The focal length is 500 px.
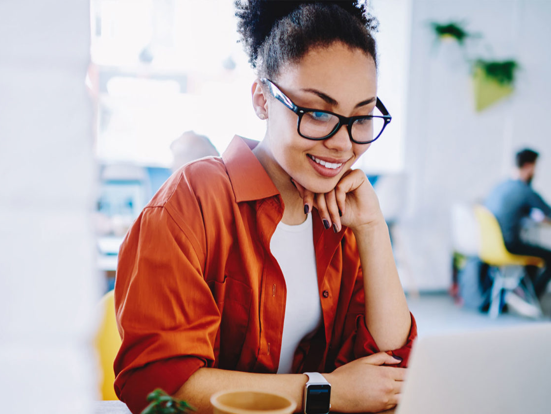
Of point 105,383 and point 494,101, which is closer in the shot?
point 105,383

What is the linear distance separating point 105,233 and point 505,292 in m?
3.69

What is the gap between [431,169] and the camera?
5.39m

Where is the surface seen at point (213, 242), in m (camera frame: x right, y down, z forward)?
(-0.13, 0.07, 1.01)

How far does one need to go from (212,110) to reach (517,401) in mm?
4743

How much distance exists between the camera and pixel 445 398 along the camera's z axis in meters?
0.61

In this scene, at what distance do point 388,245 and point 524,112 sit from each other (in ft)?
17.0

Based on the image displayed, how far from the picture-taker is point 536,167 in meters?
5.67

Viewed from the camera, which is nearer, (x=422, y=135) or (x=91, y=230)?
(x=91, y=230)

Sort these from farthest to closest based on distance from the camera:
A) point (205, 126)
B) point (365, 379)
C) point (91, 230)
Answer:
point (205, 126) → point (365, 379) → point (91, 230)

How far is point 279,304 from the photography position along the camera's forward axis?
1.08 meters

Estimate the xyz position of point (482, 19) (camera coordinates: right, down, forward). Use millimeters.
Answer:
(2140, -1947, 5375)

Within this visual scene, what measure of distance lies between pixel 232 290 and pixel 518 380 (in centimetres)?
57

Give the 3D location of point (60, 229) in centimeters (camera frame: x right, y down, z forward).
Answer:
(-21, 2, 49)

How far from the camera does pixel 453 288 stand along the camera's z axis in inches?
212

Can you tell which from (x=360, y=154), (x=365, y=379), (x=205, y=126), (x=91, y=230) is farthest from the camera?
(x=205, y=126)

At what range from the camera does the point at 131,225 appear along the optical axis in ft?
3.20

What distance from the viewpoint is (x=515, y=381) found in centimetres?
64

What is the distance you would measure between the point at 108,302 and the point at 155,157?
4032 millimetres

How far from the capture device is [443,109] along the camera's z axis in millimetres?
5369

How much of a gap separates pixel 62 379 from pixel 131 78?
482cm

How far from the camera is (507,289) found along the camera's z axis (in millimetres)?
4929

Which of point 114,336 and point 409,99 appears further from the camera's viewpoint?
point 409,99
